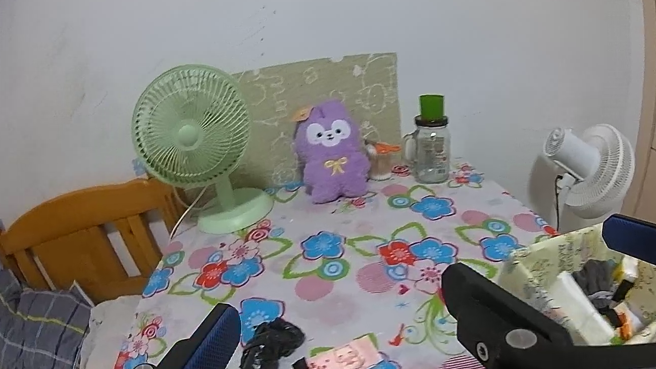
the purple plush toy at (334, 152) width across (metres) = 0.14
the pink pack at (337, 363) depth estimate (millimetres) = 298
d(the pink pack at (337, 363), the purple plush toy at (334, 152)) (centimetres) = 42
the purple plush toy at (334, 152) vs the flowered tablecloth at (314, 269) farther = purple plush toy
